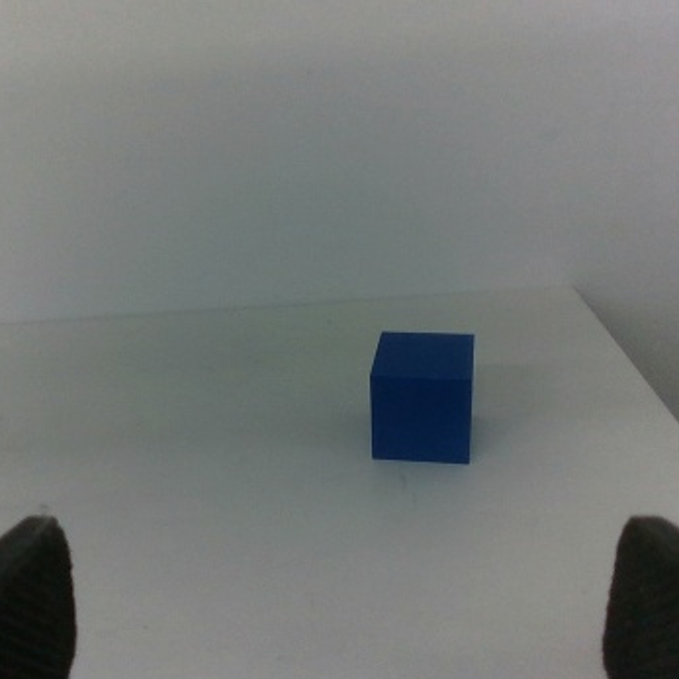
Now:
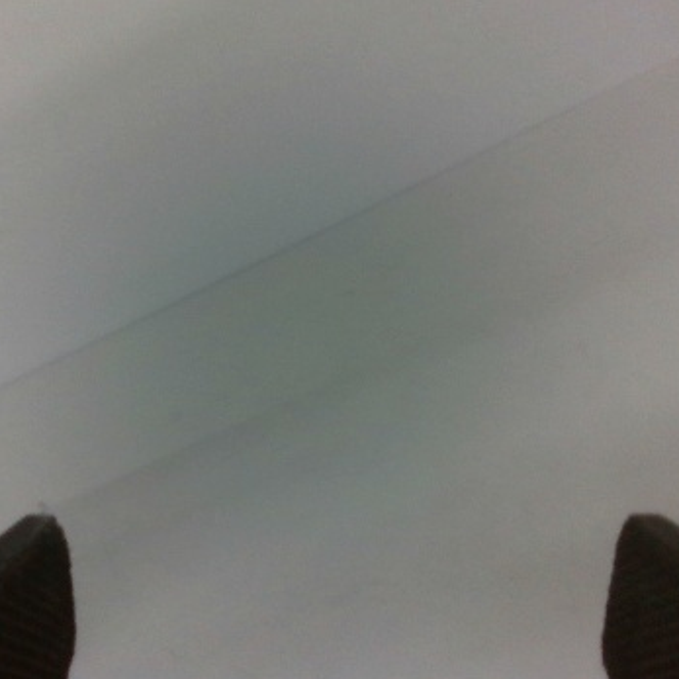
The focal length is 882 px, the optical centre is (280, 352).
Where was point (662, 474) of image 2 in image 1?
[442, 609]
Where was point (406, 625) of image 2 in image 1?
[164, 673]
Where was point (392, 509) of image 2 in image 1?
[189, 567]
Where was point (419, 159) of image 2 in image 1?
[322, 283]
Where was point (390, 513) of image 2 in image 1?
[186, 570]
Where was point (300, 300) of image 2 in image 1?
[170, 362]
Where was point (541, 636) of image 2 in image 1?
out of view
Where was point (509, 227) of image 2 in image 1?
hidden
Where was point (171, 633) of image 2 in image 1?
out of view
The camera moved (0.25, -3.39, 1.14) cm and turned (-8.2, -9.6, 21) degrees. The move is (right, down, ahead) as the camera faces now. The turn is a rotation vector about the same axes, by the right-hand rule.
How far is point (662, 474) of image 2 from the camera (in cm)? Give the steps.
Match in image 1: (442, 609)
Lens distortion: small
Corrected for the turn = (442, 609) rotated by (8.2, 9.6, -21) degrees = (654, 386)
Parallax in y = 386 - 474 = -88 px
Pixels from centre = 386 - 352 = 34 px
Depth = (focal length × move down - pixels from centre × move ahead) / parallax = (882 × (-3.39) - 34 × 1.14) / (-88) = (-2989.98 - 38.76) / (-88) = -3028.74 / (-88) = 34.4 cm
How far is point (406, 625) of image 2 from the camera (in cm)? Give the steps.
Match in image 1: (164, 673)
Lens distortion: small
Corrected for the turn = (164, 673) rotated by (8.2, 9.6, -21) degrees = (407, 532)
Parallax in y = 532 - 625 = -93 px
Pixels from centre = 532 - 352 = 180 px
Depth = (focal length × move down - pixels from centre × move ahead) / parallax = (882 × (-3.39) - 180 × 1.14) / (-93) = (-2989.98 - 205.2) / (-93) = -3195.18 / (-93) = 34.4 cm
